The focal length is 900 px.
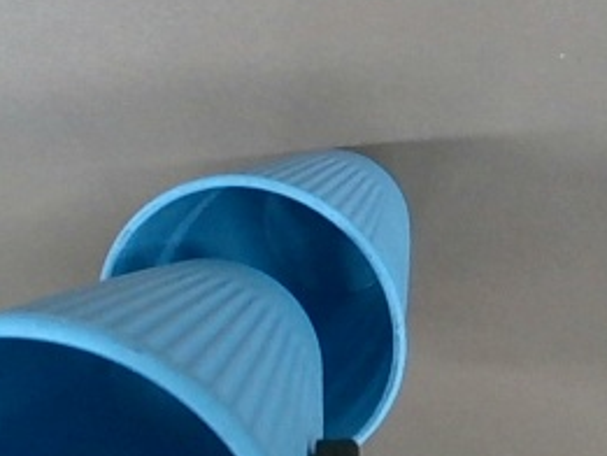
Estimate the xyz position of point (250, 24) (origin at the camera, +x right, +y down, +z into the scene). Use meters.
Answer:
(-0.019, -0.073, 0.318)

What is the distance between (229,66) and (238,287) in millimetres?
146

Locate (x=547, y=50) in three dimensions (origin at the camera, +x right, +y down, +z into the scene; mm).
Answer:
(82, -60, 295)

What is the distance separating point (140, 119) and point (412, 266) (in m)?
0.12

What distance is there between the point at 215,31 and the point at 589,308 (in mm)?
167

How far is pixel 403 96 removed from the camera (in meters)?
0.31

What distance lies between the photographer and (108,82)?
13.34 inches

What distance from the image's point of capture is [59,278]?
14.52 inches

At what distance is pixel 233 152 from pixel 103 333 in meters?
0.21

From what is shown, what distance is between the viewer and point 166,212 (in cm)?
27.1

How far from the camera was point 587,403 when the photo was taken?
1.075ft

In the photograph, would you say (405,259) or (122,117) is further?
(122,117)

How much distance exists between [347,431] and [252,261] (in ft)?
0.28

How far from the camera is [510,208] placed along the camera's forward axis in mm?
314

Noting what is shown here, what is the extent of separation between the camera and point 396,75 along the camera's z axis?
310 mm

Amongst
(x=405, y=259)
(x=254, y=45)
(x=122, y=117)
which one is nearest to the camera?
(x=405, y=259)

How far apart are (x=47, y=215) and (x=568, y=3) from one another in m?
0.21

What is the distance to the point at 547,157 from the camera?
1.002 ft

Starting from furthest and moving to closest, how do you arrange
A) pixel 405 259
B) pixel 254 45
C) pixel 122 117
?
pixel 122 117, pixel 254 45, pixel 405 259

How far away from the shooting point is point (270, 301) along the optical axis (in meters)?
0.21

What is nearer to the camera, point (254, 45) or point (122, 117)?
point (254, 45)

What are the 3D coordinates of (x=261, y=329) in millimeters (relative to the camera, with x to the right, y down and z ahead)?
(-8, 19, 177)
